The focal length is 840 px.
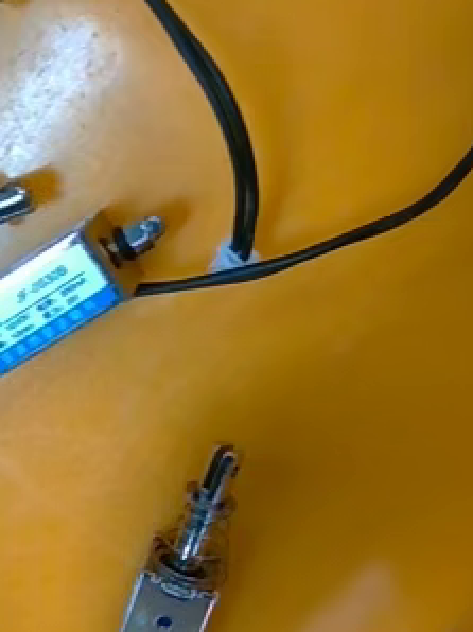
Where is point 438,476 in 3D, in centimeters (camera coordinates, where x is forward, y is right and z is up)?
(14.6, 3.5, -2.8)

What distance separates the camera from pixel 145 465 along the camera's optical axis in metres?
0.15

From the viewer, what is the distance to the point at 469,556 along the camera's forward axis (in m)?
0.15

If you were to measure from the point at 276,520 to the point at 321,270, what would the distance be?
46 mm

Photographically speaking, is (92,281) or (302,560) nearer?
(92,281)

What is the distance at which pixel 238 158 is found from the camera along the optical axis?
0.12 meters

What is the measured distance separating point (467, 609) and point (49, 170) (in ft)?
0.35

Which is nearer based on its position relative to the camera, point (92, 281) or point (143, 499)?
point (92, 281)

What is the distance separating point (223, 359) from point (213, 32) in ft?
0.17

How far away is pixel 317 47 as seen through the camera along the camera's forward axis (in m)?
0.13

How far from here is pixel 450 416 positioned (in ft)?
0.47

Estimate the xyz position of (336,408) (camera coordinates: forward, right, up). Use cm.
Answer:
(14.5, 1.7, -1.6)

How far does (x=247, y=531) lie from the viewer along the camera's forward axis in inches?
5.96

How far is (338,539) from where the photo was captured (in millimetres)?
150

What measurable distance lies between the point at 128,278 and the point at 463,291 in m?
0.06

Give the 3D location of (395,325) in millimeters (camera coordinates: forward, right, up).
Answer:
(141, 26, -2)

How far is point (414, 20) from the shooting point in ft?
0.42

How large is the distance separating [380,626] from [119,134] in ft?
0.33

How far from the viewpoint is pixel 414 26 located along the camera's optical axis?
12.9cm

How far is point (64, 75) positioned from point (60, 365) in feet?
0.16
